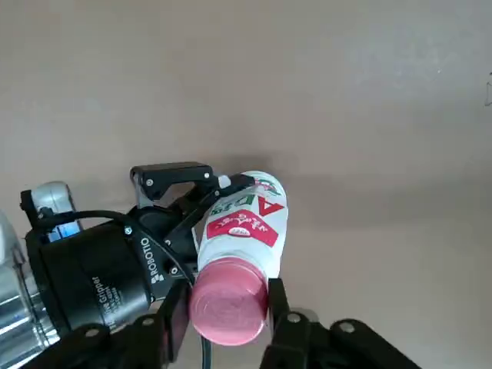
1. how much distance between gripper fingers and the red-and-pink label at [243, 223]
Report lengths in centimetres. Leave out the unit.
4.6
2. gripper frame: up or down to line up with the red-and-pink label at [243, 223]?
up
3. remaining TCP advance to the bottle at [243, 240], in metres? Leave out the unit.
0.022
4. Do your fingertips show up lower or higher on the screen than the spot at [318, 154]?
Lower
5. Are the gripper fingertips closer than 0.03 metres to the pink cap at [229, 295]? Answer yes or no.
Yes
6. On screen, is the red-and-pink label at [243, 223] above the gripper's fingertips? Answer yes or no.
Yes
